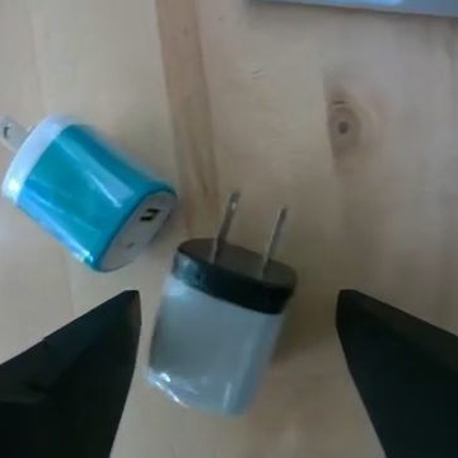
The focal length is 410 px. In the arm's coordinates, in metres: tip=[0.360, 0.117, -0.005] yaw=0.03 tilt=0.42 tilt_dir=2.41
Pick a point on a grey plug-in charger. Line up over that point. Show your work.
Grey plug-in charger: pixel (228, 285)
Where the gripper would land: (242, 304)
Gap right in the picture ≈ 0.002 m
Gap up in the picture ≈ 0.009 m
Picture right, in the arm's axes = (cos(yaw), sin(yaw)) = (cos(0.03), sin(0.03)) = (1.000, 0.030)
Picture up, in the arm's axes = (-sin(yaw), cos(yaw)) = (-0.030, 1.000)
Move = gap right × picture right + gap up × picture up = 0.002 × (1.000, 0.030) + 0.009 × (-0.030, 1.000) = (0.002, 0.009) m
New position = tip + move = (0.360, 0.117) + (0.002, 0.009) = (0.362, 0.126) m
Distance to move = √(0.002² + 0.009²) = 0.009 m
Lined up already (within 0.02 m)? 0.009 < 0.02, so yes
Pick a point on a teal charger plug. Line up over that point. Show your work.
Teal charger plug: pixel (97, 201)
Where the gripper would land: (242, 304)
Gap right in the picture ≈ -0.030 m
Gap up in the picture ≈ 0.028 m
Picture right, in the arm's axes = (cos(yaw), sin(yaw)) = (cos(0.03), sin(0.03)) = (1.000, 0.030)
Picture up, in the arm's axes = (-sin(yaw), cos(yaw)) = (-0.030, 1.000)
Move = gap right × picture right + gap up × picture up = -0.030 × (1.000, 0.030) + 0.028 × (-0.030, 1.000) = (-0.031, 0.027) m
New position = tip + move = (0.360, 0.117) + (-0.031, 0.027) = (0.329, 0.144) m
Distance to move = √((-0.031)² + 0.027²) = 0.041 m
Lined up already (within 0.02 m)? 0.041 ≥ 0.02, so no
